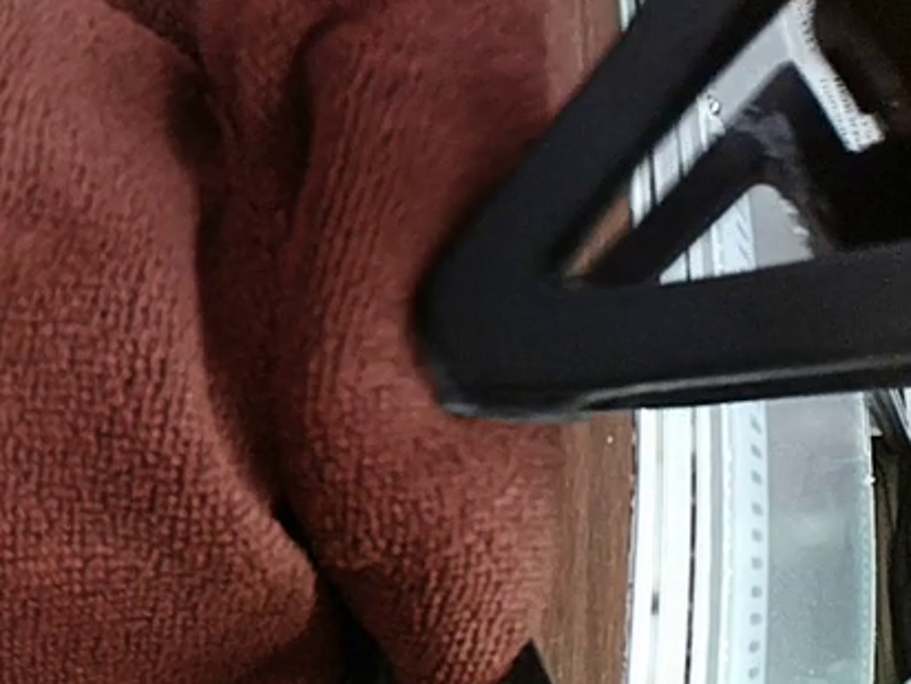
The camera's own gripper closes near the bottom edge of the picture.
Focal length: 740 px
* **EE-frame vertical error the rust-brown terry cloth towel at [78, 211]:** up by 6.5 cm
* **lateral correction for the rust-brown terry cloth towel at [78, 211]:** left
